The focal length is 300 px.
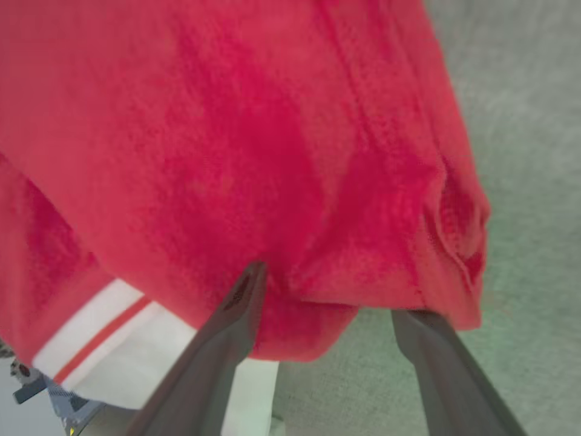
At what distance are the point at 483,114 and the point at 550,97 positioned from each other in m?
0.017

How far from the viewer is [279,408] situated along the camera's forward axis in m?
0.143

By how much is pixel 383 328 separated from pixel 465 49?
0.099 meters

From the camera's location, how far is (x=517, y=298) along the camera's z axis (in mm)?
90

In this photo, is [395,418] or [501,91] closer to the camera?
[501,91]

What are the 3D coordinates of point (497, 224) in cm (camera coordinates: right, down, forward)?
(6.3, 0.2, 8.5)

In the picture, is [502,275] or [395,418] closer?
[502,275]

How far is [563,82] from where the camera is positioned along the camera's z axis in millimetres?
71

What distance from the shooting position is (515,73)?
7.4 cm

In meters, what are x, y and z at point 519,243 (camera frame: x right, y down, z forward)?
(0.071, 0.008, 0.085)

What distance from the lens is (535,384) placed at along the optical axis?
95 mm

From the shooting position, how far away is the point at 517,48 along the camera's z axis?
7.3 cm

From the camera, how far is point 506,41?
0.240 feet

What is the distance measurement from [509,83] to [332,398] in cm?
13.8

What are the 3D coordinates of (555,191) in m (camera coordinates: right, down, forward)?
(0.077, -0.008, 0.078)

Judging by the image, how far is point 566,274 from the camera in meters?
0.083

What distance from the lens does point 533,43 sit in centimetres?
7.1

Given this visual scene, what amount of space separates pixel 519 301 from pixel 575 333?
21 millimetres

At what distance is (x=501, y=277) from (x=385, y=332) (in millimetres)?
48

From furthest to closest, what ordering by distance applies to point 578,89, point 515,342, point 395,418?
point 395,418, point 515,342, point 578,89

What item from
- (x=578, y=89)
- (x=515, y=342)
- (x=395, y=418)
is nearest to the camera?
(x=578, y=89)

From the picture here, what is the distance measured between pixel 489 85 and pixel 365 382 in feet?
0.390
